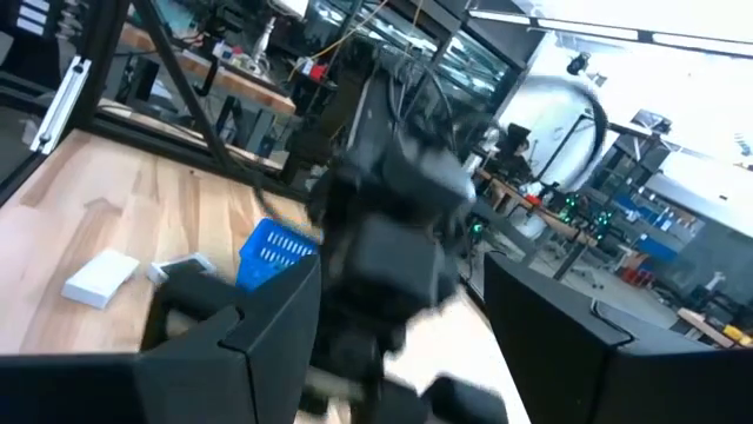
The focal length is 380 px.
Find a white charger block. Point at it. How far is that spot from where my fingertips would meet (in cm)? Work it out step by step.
Where the fingertips would meet: at (412, 274), depth ~ 10.9 cm
White charger block: at (90, 287), depth ~ 32.7 cm
Forward = object depth - fingertip depth = 32.7 - 10.9 = 21.8 cm
Right of the fingertips ~ -25.7 cm
Down from the fingertips ~ 5.0 cm
Distance = sqrt(forward**2 + right**2 + down**2) = sqrt(21.8**2 + (-25.7)**2 + 5.0**2) = 34.1 cm
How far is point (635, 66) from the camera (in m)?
4.223
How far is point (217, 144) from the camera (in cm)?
66.4
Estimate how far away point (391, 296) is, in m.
0.174
